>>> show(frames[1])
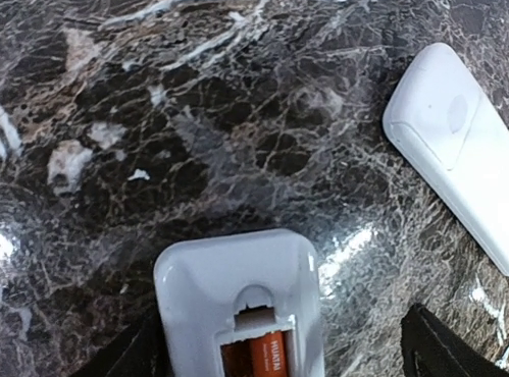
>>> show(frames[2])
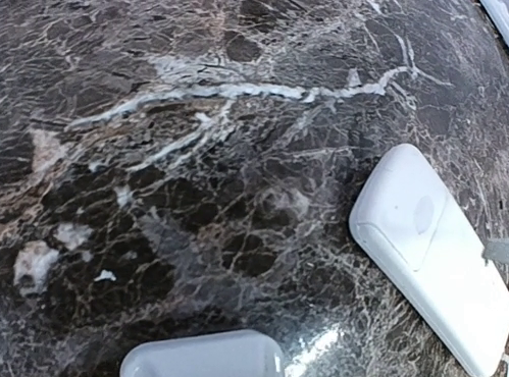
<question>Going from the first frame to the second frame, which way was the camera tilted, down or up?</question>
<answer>Up</answer>
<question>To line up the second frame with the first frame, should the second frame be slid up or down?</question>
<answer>Up</answer>
